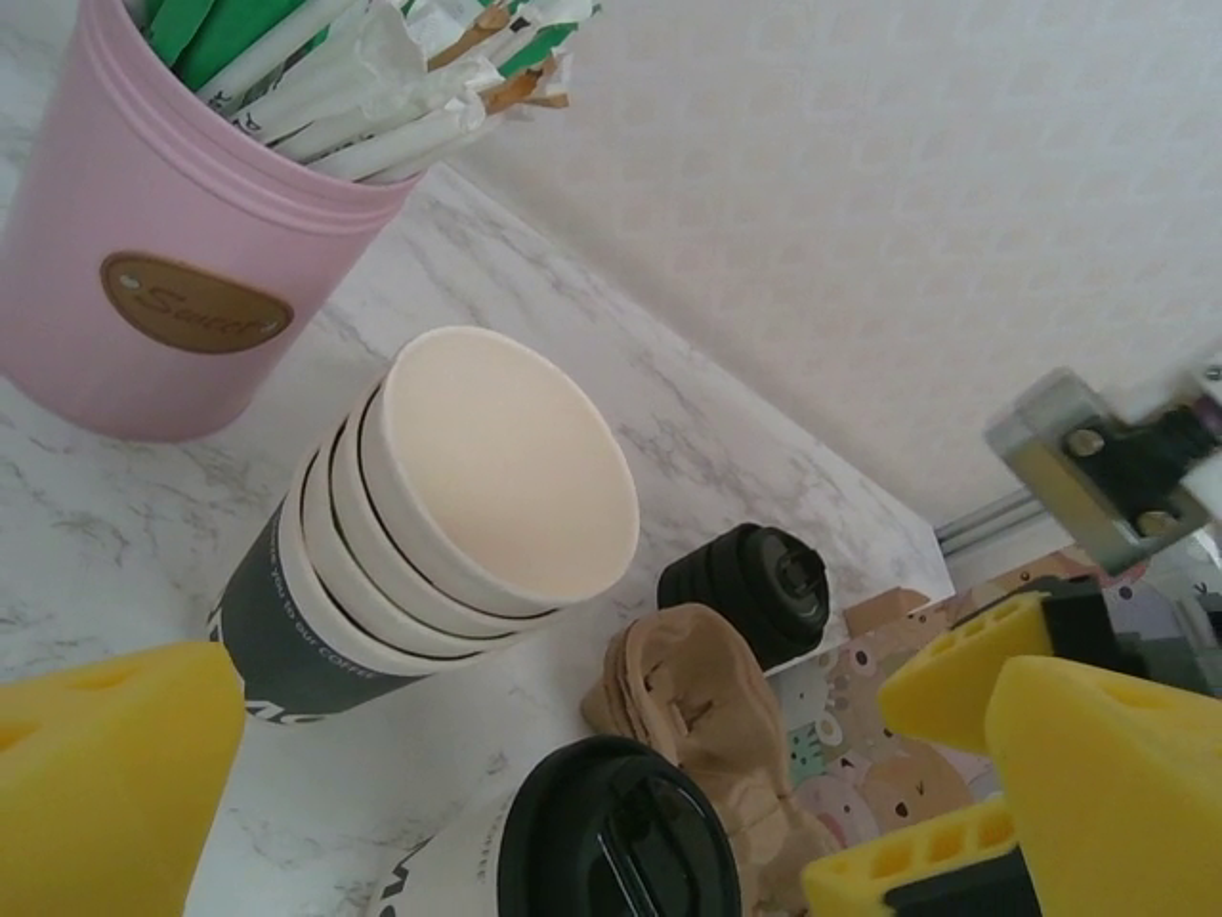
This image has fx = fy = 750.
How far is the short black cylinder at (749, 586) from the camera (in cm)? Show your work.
Physical size ≈ 9.1 cm
Opposite edges: (694, 552), (823, 631)
Apparent size = √((823 − 694)² + (631 − 552)²) = 151 px
Depth = focal length × physical size / apparent size = 750 × 9.1 / 151 = 45.2 cm
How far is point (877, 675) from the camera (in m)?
0.430
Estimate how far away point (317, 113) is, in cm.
19.5
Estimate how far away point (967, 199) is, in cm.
62.2
